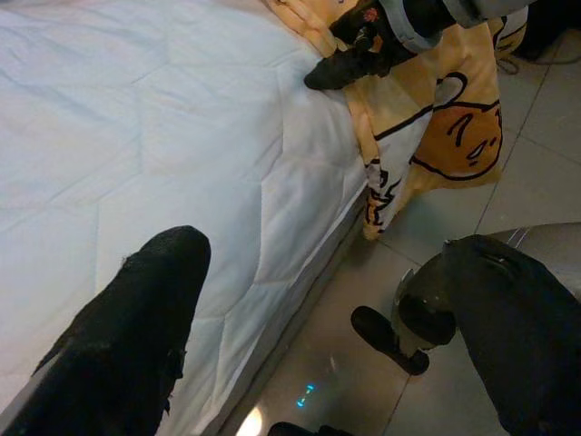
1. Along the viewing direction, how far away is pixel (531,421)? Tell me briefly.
6.5 centimeters.
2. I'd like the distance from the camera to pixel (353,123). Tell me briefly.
Somewhere near 36.8 centimeters.
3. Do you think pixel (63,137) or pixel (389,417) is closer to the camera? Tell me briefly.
Looks like pixel (63,137).
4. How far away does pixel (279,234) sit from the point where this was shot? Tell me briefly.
Depth: 31.3 centimeters.
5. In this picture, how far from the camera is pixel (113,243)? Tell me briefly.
Roughly 25.7 centimeters.
